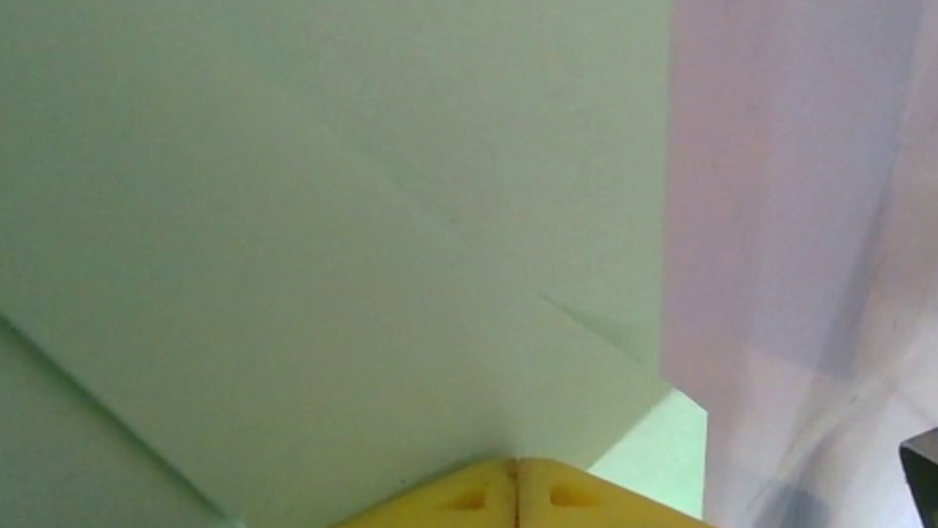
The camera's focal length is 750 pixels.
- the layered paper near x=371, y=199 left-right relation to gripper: left
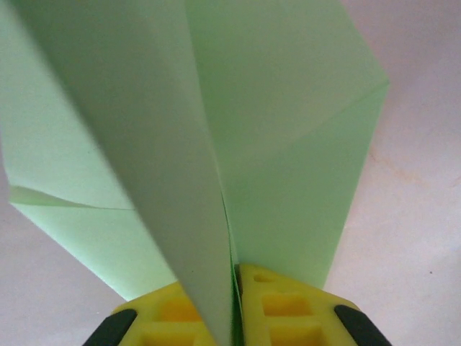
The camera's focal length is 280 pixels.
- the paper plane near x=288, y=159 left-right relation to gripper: right
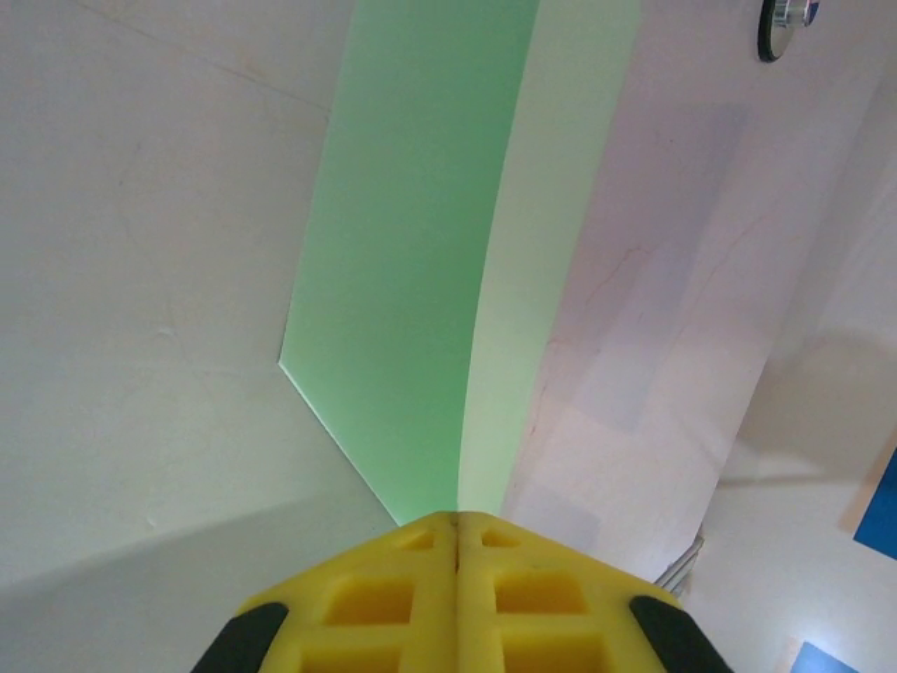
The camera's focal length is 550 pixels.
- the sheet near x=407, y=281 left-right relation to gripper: left
